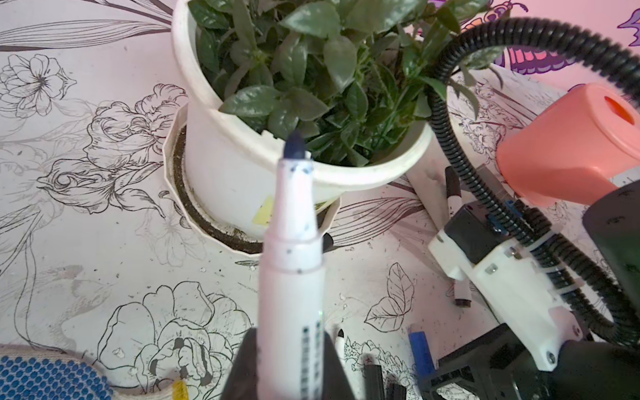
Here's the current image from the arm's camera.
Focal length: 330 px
Q1. Depth reading at the point at (422, 191)?
a: 1.45 m b: 0.74 m c: 0.38 m d: 2.82 m
A1. c: 0.38 m

Q2. Find out if the point at (159, 72) is farther than 0.6 m from the camera
a: No b: Yes
A2. a: No

Q3. Could you check which is nearer to the camera, the point at (599, 146) or the point at (12, 39)?
a: the point at (599, 146) b: the point at (12, 39)
A3. b: the point at (12, 39)

Q4. what's the real distance the point at (77, 114) to the point at (222, 283)
a: 0.18 m b: 0.05 m c: 0.34 m d: 0.09 m
A4. a: 0.18 m

